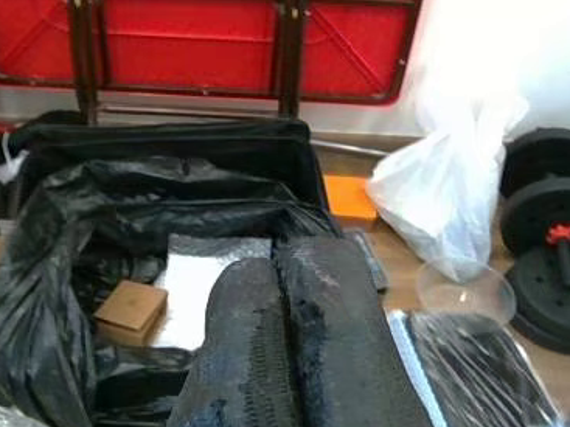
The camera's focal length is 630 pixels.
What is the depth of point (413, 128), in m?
1.42
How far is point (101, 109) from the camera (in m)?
1.29
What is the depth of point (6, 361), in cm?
78.4
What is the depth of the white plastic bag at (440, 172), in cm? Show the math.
Actual size ≈ 31.9 cm
Edges: (419, 257), (459, 97)
Size in pixels = √((459 - 419)² + (257 - 97)²) = 165 px
Distance = focal length × actual size / size in pixels = 630 × 31.9 / 165 = 121.8 cm
